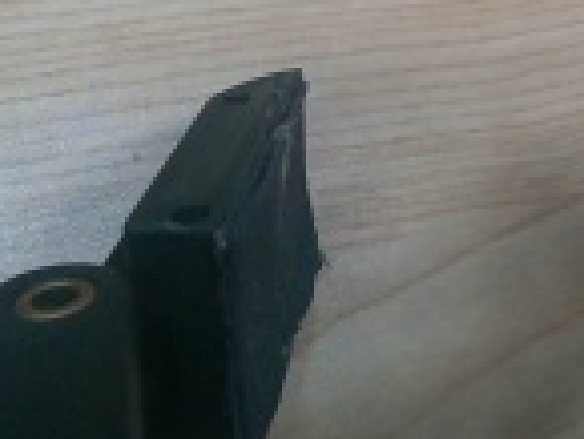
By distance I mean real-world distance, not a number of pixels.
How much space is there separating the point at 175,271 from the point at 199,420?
0.044 ft

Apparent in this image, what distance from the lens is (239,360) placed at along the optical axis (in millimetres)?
74

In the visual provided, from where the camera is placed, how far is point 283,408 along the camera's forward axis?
4.03 inches

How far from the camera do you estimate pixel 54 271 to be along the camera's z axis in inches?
2.90

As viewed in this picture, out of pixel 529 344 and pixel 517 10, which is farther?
pixel 517 10

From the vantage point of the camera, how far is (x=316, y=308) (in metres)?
0.107

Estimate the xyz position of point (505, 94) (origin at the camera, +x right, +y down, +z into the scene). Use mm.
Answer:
(30, -18, 120)

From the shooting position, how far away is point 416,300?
108mm

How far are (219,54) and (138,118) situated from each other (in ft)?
0.047

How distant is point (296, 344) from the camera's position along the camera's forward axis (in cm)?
10.5

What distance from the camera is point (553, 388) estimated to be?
103 millimetres

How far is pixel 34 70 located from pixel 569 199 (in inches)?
2.85

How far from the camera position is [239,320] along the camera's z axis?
74mm

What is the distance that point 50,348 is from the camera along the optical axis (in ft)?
0.215

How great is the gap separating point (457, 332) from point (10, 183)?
0.057 metres

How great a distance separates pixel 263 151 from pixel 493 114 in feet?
0.159

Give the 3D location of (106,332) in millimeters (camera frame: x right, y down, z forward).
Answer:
(-13, 8, 67)

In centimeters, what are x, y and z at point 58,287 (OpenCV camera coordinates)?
(-1.8, 0.5, 7.2)

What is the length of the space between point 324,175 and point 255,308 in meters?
0.039

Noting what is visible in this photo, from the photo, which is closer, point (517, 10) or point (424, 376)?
point (424, 376)
